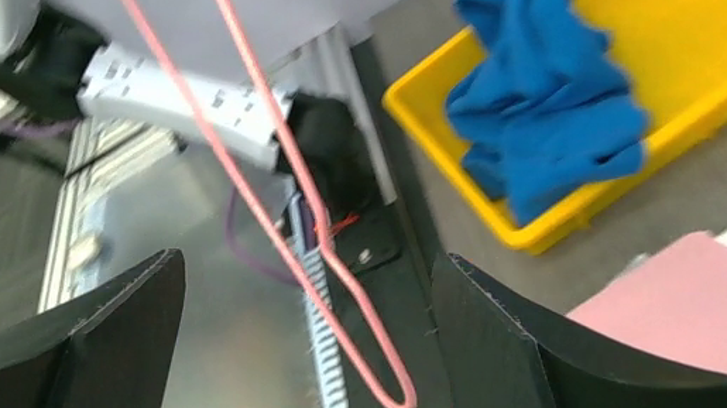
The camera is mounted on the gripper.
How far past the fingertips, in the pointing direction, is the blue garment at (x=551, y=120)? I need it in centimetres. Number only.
26.2
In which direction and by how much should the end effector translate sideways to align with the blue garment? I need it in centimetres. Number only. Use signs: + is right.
19.9
